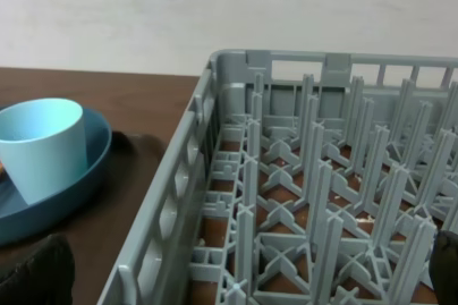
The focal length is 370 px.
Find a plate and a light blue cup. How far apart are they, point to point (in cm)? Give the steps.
Plate: at (1, 226), depth ≈ 27.7 cm
Light blue cup: at (47, 141), depth ≈ 28.5 cm
Difference in the image plane ≈ 7.1 cm
Depth difference = 28.5 - 27.7 = 0.8 cm
Straight-line distance = √(difference in the image plane² + depth difference²) = √(7.1² + 0.8²) = 7.1 cm
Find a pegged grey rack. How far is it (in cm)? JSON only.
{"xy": [321, 169], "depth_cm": 26.4}
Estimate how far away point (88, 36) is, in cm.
60.3
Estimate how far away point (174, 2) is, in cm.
56.3
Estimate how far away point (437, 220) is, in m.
0.334
